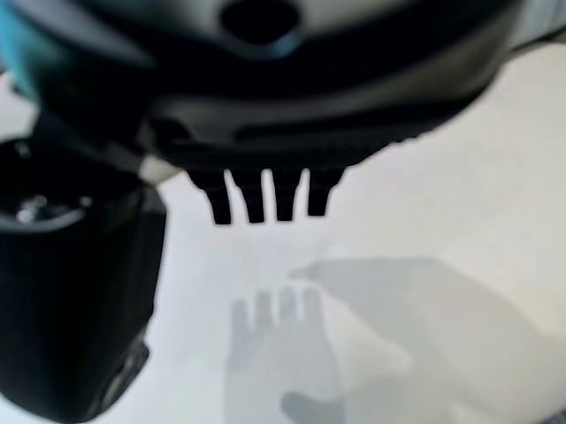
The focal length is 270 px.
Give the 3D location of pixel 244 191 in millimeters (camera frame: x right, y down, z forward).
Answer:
(-16, -13, 114)

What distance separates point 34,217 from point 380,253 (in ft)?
0.867

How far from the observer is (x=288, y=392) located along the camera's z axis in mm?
222

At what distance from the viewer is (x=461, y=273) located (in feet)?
0.752

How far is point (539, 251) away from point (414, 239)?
0.093 m

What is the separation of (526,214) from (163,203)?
302 millimetres

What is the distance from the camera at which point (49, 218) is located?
62 mm

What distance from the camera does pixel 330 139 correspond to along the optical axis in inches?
2.46

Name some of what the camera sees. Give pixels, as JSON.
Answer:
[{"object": "seat", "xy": [442, 222]}]

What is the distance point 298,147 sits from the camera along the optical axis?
0.065 m

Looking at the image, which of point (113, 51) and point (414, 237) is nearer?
point (113, 51)

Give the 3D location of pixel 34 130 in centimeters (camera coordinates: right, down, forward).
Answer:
(-5.7, -2.1, 6.1)

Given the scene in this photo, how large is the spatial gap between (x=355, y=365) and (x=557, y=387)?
12.9cm

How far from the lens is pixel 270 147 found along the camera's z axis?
2.54 inches

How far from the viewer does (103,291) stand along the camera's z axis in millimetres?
73

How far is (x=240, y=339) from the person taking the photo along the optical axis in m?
0.269

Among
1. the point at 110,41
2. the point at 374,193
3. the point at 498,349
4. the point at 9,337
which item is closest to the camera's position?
the point at 110,41

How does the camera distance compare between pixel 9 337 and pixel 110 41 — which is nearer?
pixel 110 41
